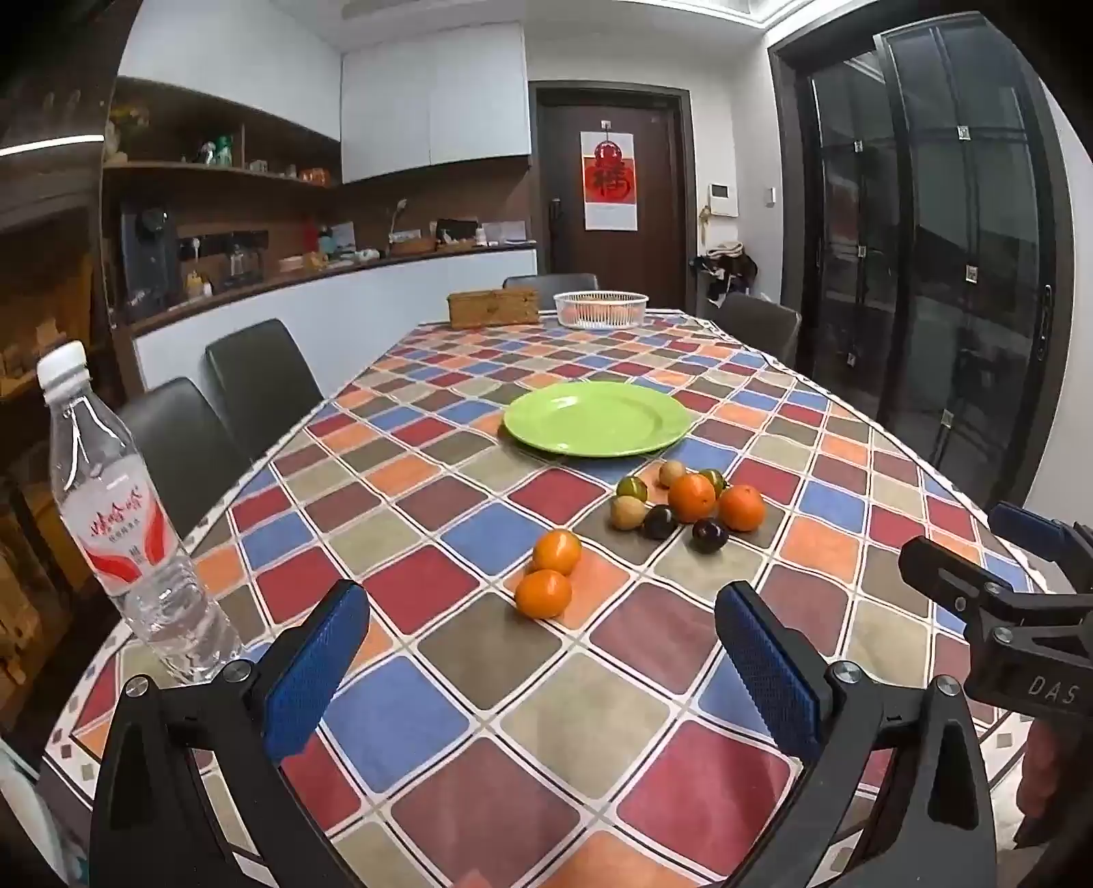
How wide does the orange at (544, 593) measure?
A. 3.5cm
B. 2.1cm
C. 1.2cm
Answer: A
Distance of the orange at (544, 593) relative to the green plate at (567, 417)?
A. 14.6cm
B. 30.5cm
Answer: B
For my depth test, please say which of the green plate at (567, 417) and the orange at (544, 593) is the farther object.
A. the green plate
B. the orange
Answer: A
